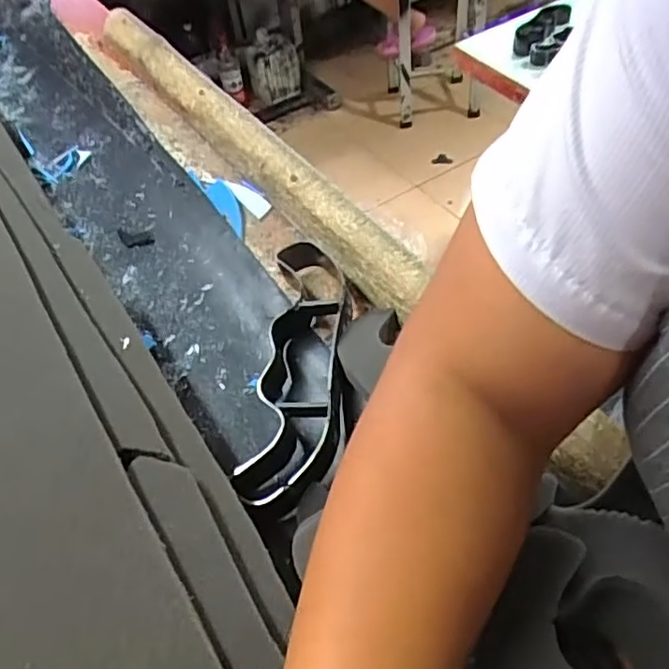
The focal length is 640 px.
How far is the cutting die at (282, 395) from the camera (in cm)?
47.5
